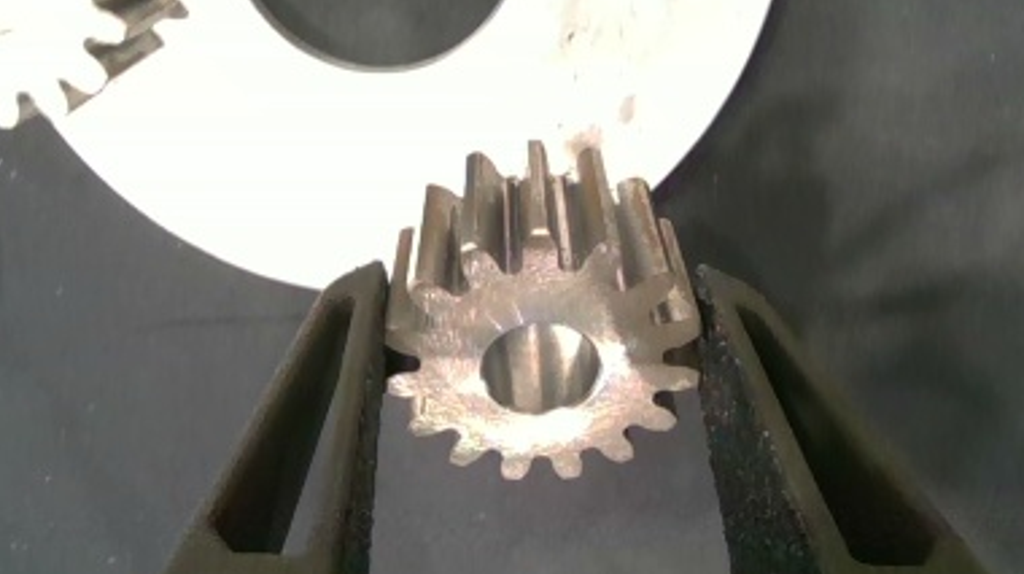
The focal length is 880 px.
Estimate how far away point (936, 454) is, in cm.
20.4
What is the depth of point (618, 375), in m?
0.113
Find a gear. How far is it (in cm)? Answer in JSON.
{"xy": [545, 305], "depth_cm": 10.7}
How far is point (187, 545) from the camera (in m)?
0.076
